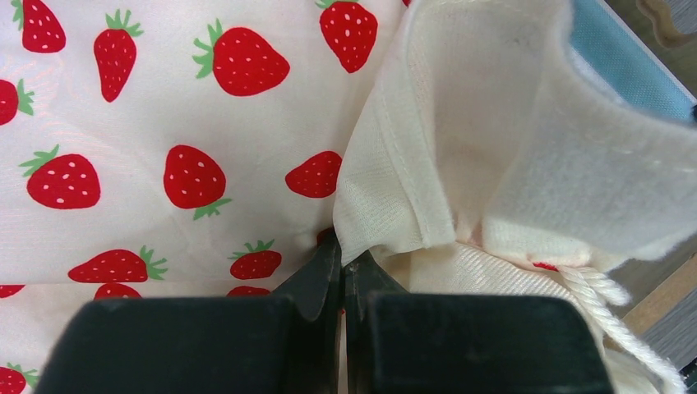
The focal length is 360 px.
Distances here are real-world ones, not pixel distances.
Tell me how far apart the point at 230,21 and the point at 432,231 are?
0.290 feet

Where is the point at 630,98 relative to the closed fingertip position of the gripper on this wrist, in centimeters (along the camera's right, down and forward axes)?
(14.9, -7.0, 3.2)

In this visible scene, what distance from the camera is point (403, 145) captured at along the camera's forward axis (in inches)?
3.96

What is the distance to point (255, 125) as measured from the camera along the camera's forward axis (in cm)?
11.4

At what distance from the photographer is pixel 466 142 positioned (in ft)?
0.37

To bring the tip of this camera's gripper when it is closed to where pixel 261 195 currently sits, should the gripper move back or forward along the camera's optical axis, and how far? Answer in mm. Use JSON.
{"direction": "back", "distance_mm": 29}

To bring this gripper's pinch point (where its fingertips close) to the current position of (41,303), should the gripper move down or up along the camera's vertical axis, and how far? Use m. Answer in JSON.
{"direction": "down", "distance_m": 0.020}

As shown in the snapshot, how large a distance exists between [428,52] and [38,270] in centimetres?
14.8

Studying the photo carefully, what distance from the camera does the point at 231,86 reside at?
4.34 inches

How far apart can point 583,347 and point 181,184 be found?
115 millimetres

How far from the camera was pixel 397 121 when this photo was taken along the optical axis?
98 millimetres

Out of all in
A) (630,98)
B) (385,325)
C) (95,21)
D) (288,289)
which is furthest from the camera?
(630,98)

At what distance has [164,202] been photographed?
11.7 cm

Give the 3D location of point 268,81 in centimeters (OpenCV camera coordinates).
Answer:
(-2.5, -3.7, 11.2)

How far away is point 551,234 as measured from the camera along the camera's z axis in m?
0.11

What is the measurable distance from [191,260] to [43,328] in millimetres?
64

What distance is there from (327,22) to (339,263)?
7.5 centimetres

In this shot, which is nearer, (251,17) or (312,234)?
(251,17)

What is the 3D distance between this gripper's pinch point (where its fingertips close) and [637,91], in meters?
0.17

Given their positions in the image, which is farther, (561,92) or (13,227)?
(13,227)

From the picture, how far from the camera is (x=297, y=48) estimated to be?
4.38 inches

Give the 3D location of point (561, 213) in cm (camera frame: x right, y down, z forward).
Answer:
(6.4, 0.4, 10.5)

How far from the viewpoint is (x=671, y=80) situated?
0.17 metres

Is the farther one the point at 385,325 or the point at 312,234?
the point at 312,234

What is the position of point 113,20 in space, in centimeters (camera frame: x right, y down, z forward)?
(-7.1, -5.4, 10.6)

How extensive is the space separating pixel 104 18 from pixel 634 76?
0.23 metres

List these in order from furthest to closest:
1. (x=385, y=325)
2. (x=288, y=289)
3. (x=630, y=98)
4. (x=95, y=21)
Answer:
(x=630, y=98) > (x=95, y=21) > (x=288, y=289) > (x=385, y=325)
